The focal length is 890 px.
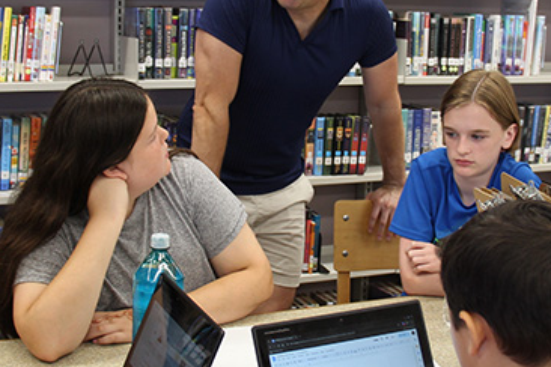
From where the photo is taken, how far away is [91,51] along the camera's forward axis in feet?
11.5

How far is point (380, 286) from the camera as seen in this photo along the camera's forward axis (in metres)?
3.99

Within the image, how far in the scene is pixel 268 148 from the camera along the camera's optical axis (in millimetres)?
2859

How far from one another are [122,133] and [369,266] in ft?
3.46

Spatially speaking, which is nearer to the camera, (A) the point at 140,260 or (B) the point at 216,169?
(A) the point at 140,260

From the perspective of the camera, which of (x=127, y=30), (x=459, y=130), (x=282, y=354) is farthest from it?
(x=127, y=30)

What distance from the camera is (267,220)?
294cm

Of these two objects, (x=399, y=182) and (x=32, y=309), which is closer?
(x=32, y=309)

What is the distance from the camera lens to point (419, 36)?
3.75 meters

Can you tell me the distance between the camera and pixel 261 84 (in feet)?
9.08

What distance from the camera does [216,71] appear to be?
2.70m

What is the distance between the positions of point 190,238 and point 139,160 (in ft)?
0.81

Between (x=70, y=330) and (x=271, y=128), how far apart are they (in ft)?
3.96

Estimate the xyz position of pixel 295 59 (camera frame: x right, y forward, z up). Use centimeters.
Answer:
(6, 276, 39)

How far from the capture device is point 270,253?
117 inches

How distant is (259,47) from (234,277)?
94 centimetres

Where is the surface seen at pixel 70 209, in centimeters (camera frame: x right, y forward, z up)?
(-44, 192, -5)

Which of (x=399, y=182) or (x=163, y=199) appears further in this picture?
(x=399, y=182)

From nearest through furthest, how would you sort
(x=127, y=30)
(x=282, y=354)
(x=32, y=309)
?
(x=282, y=354), (x=32, y=309), (x=127, y=30)

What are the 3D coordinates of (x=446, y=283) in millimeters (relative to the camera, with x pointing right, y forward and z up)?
(222, 1159, -129)

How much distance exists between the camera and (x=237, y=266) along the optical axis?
2062 millimetres

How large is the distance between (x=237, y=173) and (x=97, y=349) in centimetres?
113

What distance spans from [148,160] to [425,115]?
2.16m
